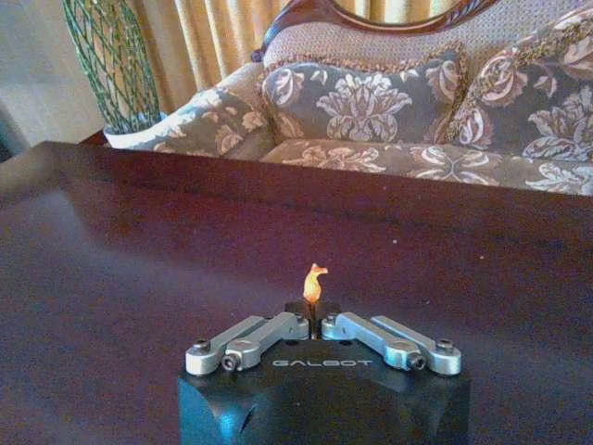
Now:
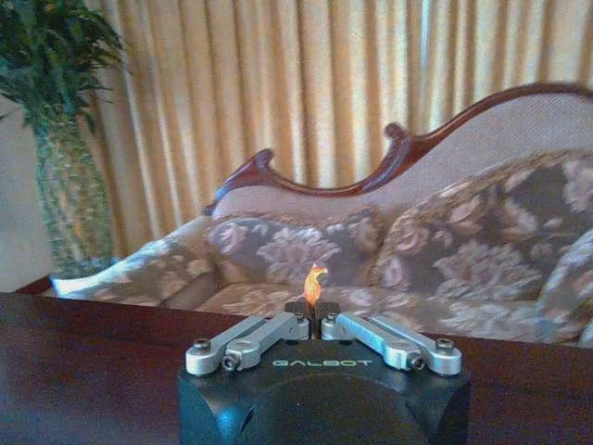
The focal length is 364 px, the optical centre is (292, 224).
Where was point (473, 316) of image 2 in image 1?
[567, 179]
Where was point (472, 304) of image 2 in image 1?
[566, 166]
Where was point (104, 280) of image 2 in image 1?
[157, 134]
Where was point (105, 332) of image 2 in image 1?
[184, 187]
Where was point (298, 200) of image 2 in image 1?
[365, 40]
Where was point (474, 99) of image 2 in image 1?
out of view
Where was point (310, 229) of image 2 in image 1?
[379, 76]
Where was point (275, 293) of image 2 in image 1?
[336, 149]
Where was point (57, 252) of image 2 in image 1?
[104, 106]
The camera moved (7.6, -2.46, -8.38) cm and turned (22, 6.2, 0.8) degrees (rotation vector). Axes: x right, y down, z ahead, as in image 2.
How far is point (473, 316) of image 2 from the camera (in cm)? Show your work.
Same point in image 1: (567, 179)
Lens distortion: small
Without the rotation = (567, 179) rotated by (-22, -6.2, -0.8) degrees = (515, 316)
Disparity in x = 515 - 473 = 42 px
Pixels from centre = 515 - 292 = 223 px
Depth = (focal length × move right - pixels from centre × move ahead) / disparity = (364 × 7.6 - 223 × (-8.38)) / 42 = (2766.4 - (-1868.74)) / 42 = 4635.14 / 42 = 110.4 cm
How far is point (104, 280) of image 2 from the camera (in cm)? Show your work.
Same point in image 1: (157, 134)
Lens distortion: small
Without the rotation = (157, 134) rotated by (-22, -6.2, -0.8) degrees = (113, 277)
Disparity in x = 113 - 104 = 9 px, too small to triangulate
Estimated depth ≈ 113.8 cm
